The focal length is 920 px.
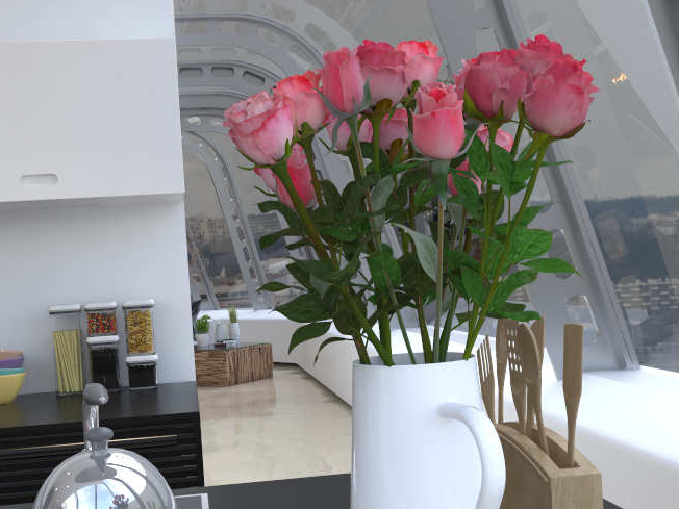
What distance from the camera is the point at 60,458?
253 cm

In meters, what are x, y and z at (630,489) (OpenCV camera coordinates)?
(0.90, 0.73, 2.87)

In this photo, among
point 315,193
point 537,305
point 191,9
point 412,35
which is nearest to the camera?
point 315,193

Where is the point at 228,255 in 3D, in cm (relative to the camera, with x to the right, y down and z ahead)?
(-162, 2, 1343)

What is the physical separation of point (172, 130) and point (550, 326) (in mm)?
1823

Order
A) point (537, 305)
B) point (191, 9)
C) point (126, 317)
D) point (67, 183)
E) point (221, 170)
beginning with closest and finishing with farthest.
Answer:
point (67, 183) < point (126, 317) < point (537, 305) < point (191, 9) < point (221, 170)

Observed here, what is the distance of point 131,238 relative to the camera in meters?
3.37

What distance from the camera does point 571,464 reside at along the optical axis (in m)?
1.10

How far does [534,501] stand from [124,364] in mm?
2462

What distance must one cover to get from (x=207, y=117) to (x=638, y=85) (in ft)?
28.8

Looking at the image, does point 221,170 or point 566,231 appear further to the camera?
point 221,170

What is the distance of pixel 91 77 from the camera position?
3.03m

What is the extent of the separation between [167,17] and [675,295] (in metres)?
2.11

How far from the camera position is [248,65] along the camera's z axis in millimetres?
8725

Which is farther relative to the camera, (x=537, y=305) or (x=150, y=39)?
(x=537, y=305)

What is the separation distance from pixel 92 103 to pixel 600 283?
2.18m

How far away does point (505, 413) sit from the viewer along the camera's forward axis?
398 centimetres

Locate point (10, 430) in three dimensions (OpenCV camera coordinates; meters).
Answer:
(-0.91, 0.48, 2.50)

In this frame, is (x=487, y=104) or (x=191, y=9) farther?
(x=191, y=9)

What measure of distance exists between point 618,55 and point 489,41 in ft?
3.50

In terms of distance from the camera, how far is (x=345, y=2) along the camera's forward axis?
6010mm

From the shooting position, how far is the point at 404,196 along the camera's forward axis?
92cm

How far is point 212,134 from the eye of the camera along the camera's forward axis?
12323 millimetres
